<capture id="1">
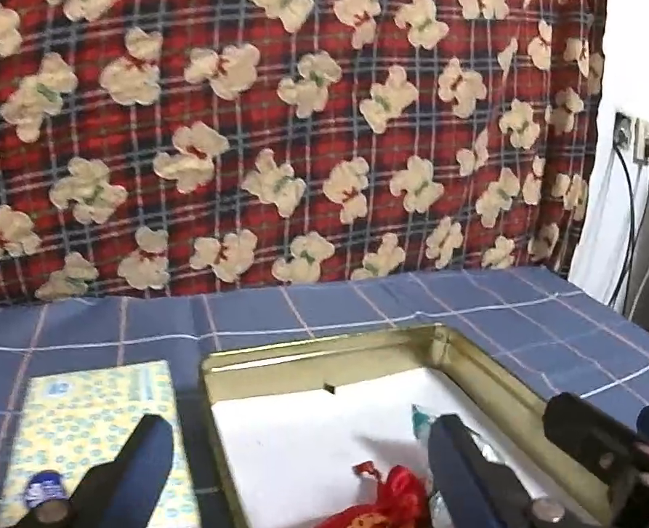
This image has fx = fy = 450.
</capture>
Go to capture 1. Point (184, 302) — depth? ~45.6 cm.
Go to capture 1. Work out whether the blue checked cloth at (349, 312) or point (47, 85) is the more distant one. The blue checked cloth at (349, 312).
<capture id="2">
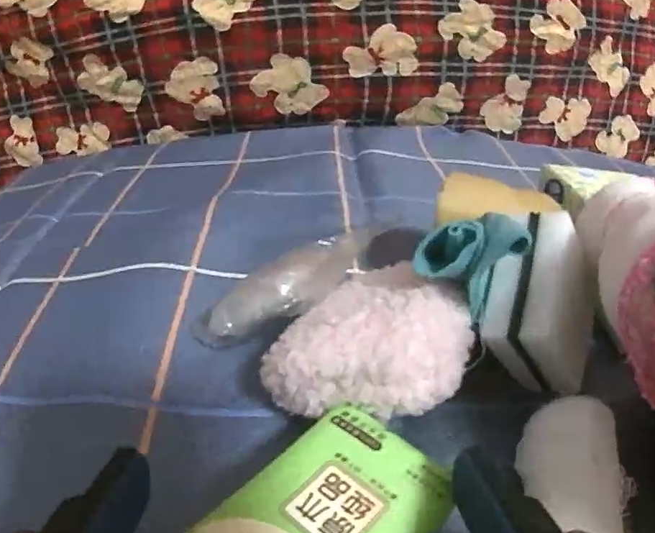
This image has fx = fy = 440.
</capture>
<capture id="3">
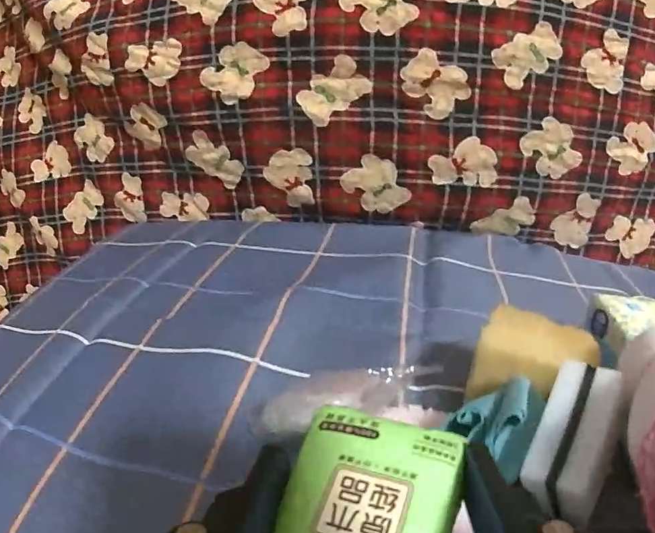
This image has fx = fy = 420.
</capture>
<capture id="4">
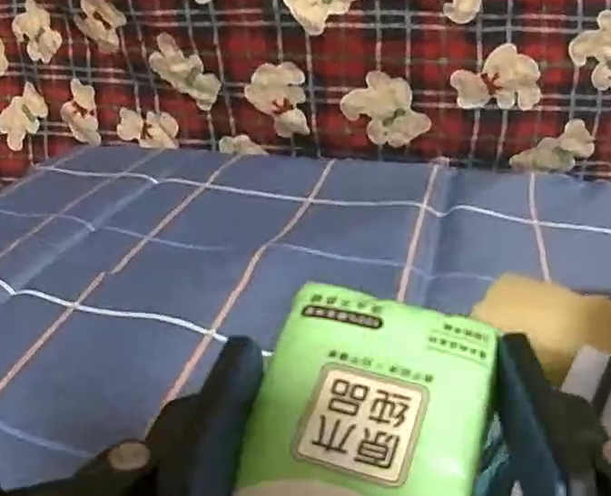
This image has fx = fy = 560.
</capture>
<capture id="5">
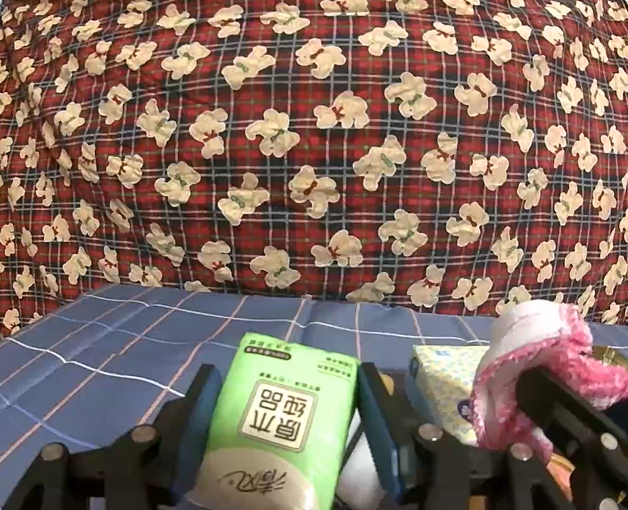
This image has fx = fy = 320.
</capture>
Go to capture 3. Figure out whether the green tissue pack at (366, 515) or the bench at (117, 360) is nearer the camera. The green tissue pack.
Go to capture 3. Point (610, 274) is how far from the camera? ~39.6 cm.
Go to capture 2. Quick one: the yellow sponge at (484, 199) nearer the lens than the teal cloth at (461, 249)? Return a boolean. False
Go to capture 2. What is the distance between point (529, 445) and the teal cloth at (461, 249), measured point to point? ~7.0 cm.
